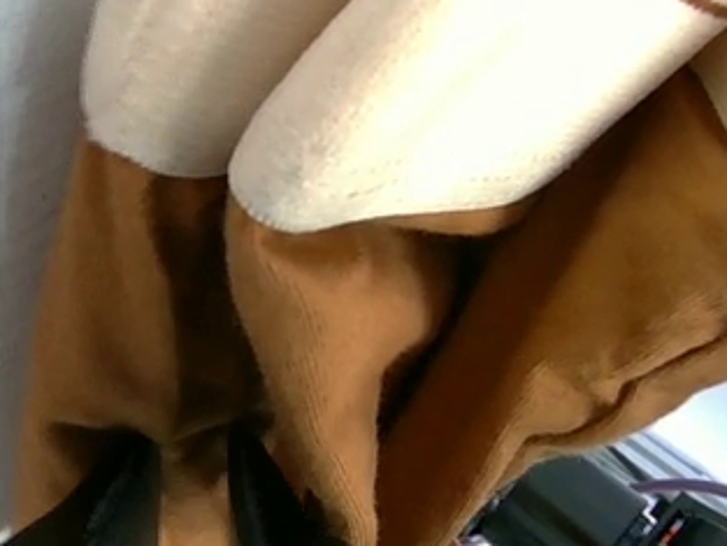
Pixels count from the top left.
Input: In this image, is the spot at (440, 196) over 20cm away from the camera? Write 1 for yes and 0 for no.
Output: 0
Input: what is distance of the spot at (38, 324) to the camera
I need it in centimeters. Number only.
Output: 10.7
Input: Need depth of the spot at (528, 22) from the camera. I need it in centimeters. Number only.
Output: 7.7
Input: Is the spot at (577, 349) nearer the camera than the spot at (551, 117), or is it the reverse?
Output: spot at (551, 117)
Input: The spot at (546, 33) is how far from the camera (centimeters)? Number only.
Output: 7.9
